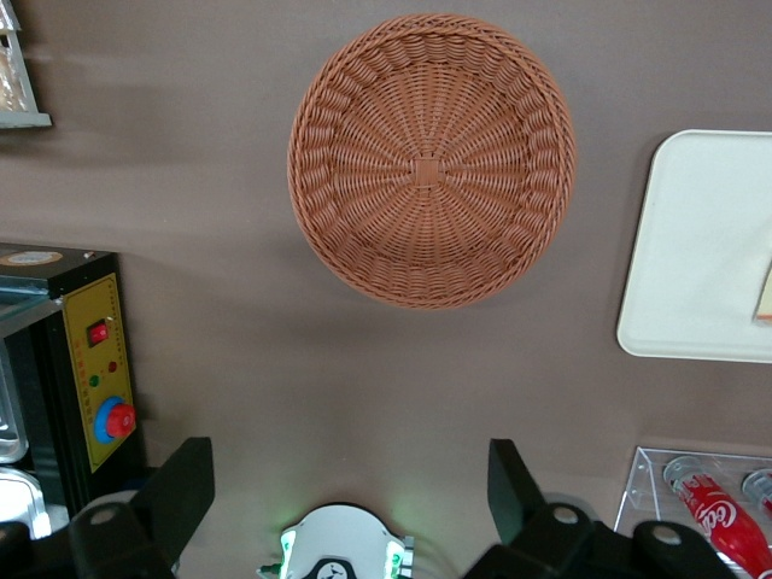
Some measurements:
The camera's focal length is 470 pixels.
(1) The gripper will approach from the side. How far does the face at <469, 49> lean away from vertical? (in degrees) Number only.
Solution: 28
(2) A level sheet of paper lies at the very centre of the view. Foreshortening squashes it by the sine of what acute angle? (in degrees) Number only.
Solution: 71
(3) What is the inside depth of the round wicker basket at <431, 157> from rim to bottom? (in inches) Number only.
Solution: 2
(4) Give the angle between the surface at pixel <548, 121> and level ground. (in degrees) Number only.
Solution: 65
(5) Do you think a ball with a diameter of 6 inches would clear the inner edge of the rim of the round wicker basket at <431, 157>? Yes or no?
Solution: yes
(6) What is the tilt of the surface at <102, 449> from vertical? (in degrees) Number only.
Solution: 6
